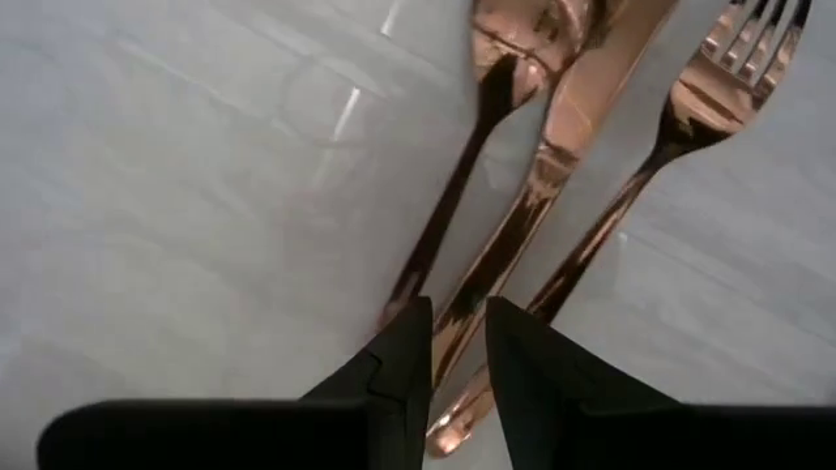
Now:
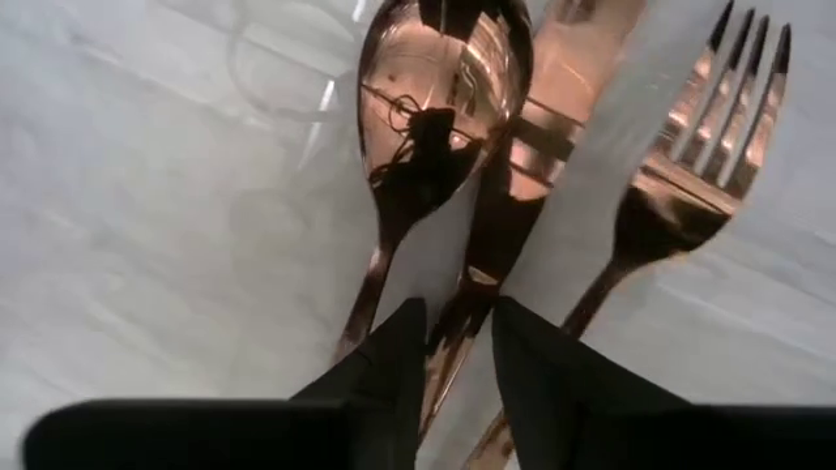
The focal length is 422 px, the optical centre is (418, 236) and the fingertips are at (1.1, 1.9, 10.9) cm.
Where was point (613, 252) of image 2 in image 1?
[657, 141]
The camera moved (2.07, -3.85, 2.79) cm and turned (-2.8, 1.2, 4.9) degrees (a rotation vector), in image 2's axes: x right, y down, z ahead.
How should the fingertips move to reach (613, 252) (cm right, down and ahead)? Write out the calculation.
Match in image 1: (657, 141)
Lens distortion: small
With the camera's turn undone = (657, 141) rotated by (2.8, -1.2, -4.9) degrees = (639, 100)
Disparity in y = 100 - 252 = -152 px
Pixels from centre = 100 - 236 = -136 px
Depth = (focal length · move down - pixels from centre · move ahead) / disparity = (422 · (-3.85) - (-136) · 2.79) / (-152) = (-1624.7 - (-379.44)) / (-152) = -1245.26 / (-152) = 8.2 cm
Right of the camera = (x - centre x) · depth / focal length = (613 - 418) · 8.2 / 422 = 3.8 cm
Down from the camera = (y - centre y) · depth / focal length = (252 - 236) · 8.2 / 422 = 0.3 cm
Offset = (right, down, depth) - fingertips = (3.8, 0.3, 8.2) - (1.1, 1.9, 10.9) = (2.7, -1.6, -2.7) cm
Between the fingers? no
